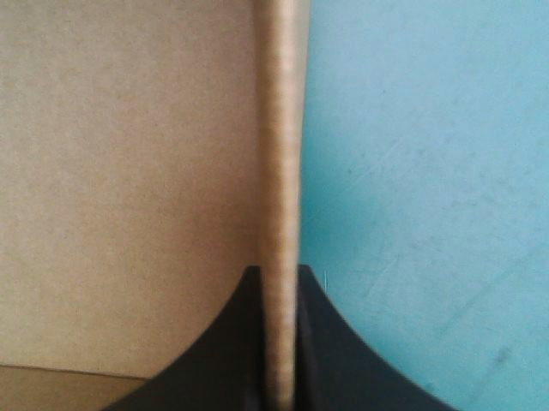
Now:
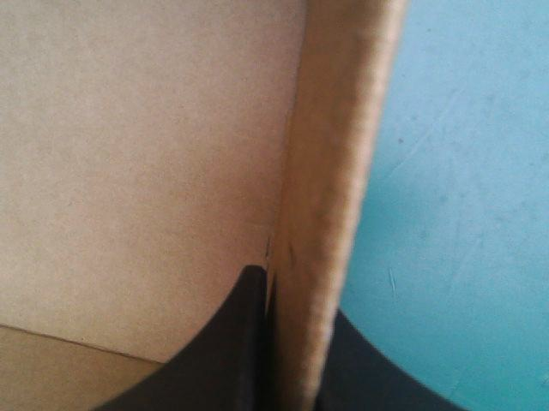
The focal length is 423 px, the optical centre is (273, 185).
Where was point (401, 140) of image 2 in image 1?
[350, 171]
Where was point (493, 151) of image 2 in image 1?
[416, 193]
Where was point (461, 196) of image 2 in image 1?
[388, 223]
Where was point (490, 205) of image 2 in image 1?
[407, 234]
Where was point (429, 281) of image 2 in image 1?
[353, 286]
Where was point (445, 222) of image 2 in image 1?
[372, 241]
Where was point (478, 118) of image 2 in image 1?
[408, 166]
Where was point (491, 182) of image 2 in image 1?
[411, 216]
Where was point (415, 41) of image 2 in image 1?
[372, 100]
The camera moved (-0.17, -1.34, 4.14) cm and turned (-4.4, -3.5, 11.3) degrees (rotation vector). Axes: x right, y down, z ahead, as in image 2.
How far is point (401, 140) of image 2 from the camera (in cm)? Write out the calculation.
Same point in image 1: (350, 171)
Lens distortion: small
Without the rotation = (350, 171) rotated by (4.4, 3.5, -11.3) degrees = (370, 120)
Parallax in x = 370 - 401 = -31 px
Pixels from centre = 370 - 273 = 97 px
Depth = (focal length * move right - pixels from centre * move ahead) / parallax = (423 * (-0.17) - 97 * 4.14) / (-31) = (-71.91 - 401.58) / (-31) = -473.49 / (-31) = 15.3 cm
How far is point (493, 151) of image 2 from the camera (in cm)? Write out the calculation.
Same point in image 1: (416, 193)
Lens distortion: small
Without the rotation = (416, 193) rotated by (4.4, 3.5, -11.3) degrees = (441, 129)
Parallax in x = 441 - 493 = -52 px
Pixels from centre = 441 - 273 = 168 px
Depth = (focal length * move right - pixels from centre * move ahead) / parallax = (423 * (-0.17) - 168 * 4.14) / (-52) = (-71.91 - 695.52) / (-52) = -767.43 / (-52) = 14.8 cm
